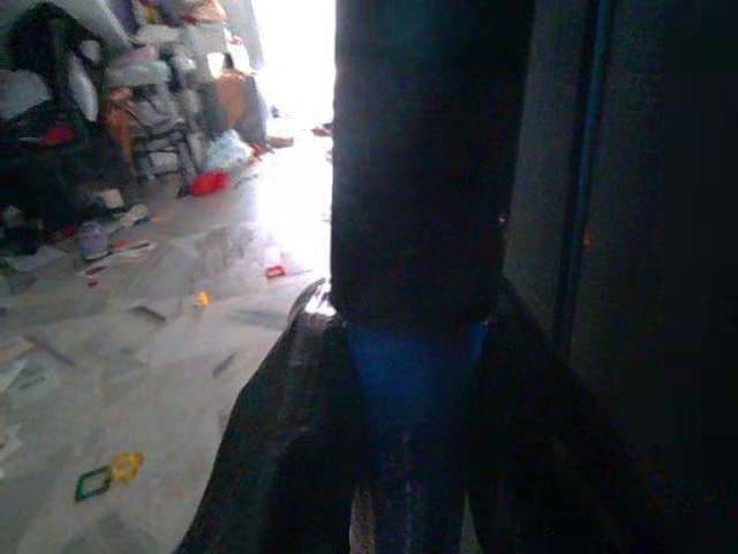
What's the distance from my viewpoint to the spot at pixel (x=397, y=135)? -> 2.2 inches
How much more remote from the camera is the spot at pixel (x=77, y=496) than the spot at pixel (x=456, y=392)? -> 38.3 inches
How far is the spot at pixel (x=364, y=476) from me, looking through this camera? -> 3.0 inches
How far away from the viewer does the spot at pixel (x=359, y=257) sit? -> 2.4 inches
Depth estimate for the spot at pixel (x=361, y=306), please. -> 2.5 inches
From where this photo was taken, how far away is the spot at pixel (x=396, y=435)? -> 2.8 inches
